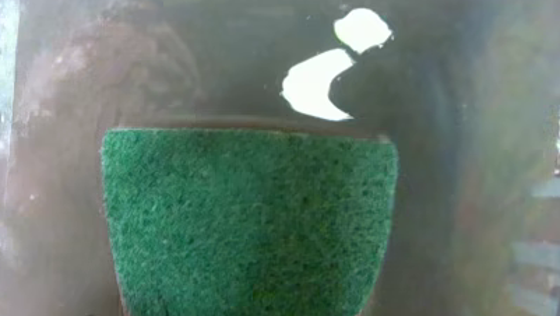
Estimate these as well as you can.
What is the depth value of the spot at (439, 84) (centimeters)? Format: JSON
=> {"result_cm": 11.3}
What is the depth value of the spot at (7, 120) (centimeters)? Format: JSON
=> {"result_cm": 10.6}
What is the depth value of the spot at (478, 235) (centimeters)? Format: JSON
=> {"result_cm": 11.4}
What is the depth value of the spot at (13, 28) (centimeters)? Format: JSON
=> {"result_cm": 10.6}
